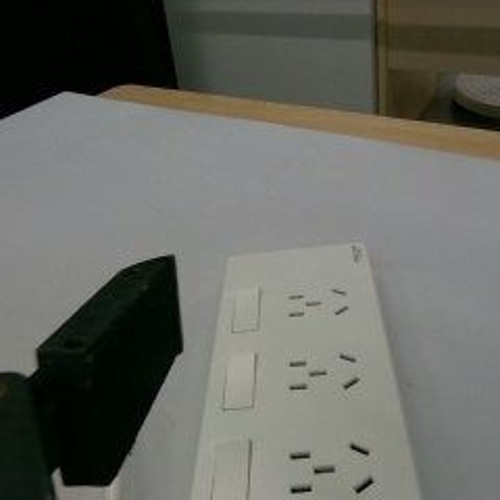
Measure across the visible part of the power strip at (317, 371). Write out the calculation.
Physical size ≈ 8.3 cm
Endpoints: (211, 371), (392, 371)
Size in pixels = 392 - 211 = 181 px
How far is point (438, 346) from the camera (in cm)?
24.0
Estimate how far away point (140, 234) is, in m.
0.350
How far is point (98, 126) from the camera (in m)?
0.540
